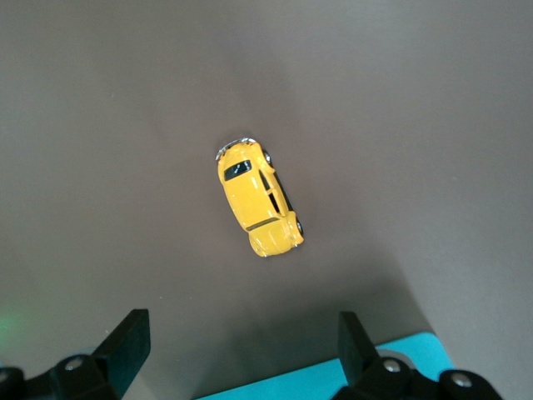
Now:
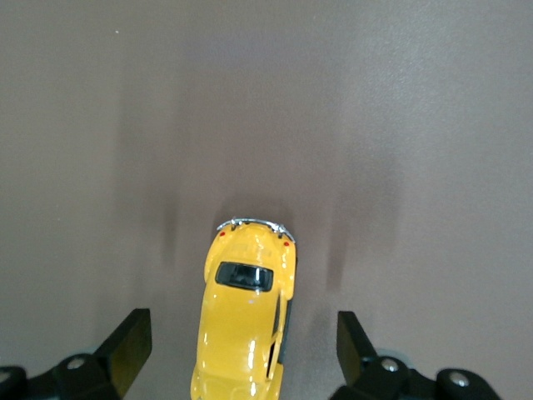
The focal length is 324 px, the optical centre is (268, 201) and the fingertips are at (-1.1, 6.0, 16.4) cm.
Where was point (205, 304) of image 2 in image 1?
[227, 194]
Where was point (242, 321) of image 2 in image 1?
[246, 188]
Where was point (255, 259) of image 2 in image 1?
[238, 159]
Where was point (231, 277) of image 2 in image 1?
[231, 174]
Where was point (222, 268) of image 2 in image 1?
[226, 173]
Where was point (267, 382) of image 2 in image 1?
[282, 217]
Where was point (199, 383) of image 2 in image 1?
[252, 237]
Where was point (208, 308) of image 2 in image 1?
[229, 195]
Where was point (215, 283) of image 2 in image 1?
[225, 182]
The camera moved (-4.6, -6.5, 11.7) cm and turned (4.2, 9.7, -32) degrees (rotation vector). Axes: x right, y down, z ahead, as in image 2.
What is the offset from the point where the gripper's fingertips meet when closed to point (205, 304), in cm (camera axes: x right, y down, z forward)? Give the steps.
Same point in image 1: (227, 194)
Lens distortion: small
With the camera's turn undone = (227, 194) rotated by (-4.2, -9.7, 32) degrees = (176, 180)
Parallax in y = 180 - 304 = -124 px
Pixels from centre = 180 - 201 = -21 px
Depth = (focal length * move down - pixels from centre * move ahead) / parallax = (324 * (-6.5) - (-21) * 11.7) / (-124) = (-2106 - (-245.7)) / (-124) = -1860.3 / (-124) = 15.0 cm
Right of the camera = (x - centre x) * depth / focal length = (205 - 268) * 15.0 / 324 = -2.9 cm
Down from the camera = (y - centre y) * depth / focal length = (304 - 201) * 15.0 / 324 = 4.8 cm
Offset = (right, down, depth) - fingertips = (-2.9, 4.8, 15.0) - (-1.1, 6.0, 16.4) = (-1.8, -1.2, -1.4) cm
Would the fingertips close on that exact spot? maybe
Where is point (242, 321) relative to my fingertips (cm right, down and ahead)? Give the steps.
Same point in image 1: (246, 188)
Lens distortion: small
With the camera's turn undone = (246, 188) rotated by (-4.2, -9.7, 32) degrees = (197, 185)
Parallax in y = 185 - 321 = -136 px
Pixels from centre = 185 - 201 = -16 px
Depth = (focal length * move down - pixels from centre * move ahead) / parallax = (324 * (-6.5) - (-16) * 11.7) / (-136) = (-2106 - (-187.2)) / (-136) = -1918.8 / (-136) = 14.1 cm
Right of the camera = (x - centre x) * depth / focal length = (242 - 268) * 14.1 / 324 = -1.1 cm
Down from the camera = (y - centre y) * depth / focal length = (321 - 201) * 14.1 / 324 = 5.2 cm
Offset = (right, down, depth) - fingertips = (-1.1, 5.2, 14.1) - (-1.1, 6.0, 16.4) = (0.0, -0.8, -2.3) cm
Would the fingertips close on that exact spot? yes
